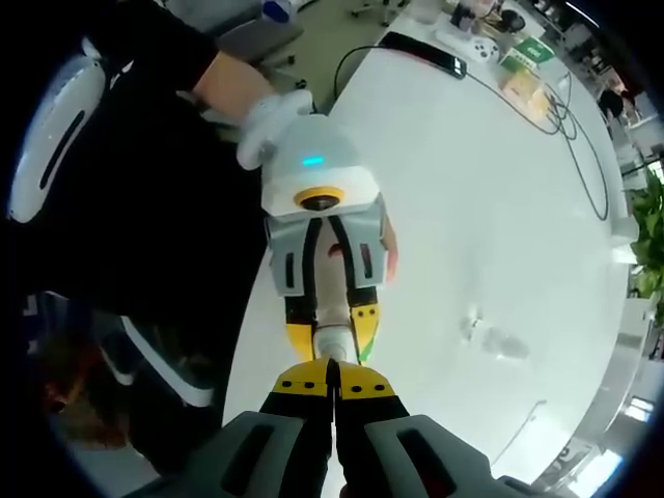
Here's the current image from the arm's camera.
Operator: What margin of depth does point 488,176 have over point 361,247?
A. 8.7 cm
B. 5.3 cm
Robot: A
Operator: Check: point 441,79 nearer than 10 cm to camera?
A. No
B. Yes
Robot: A
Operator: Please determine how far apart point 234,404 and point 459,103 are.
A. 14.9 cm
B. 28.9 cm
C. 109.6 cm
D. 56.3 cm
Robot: D
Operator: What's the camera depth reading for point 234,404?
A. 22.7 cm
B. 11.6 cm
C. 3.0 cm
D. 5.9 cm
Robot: A
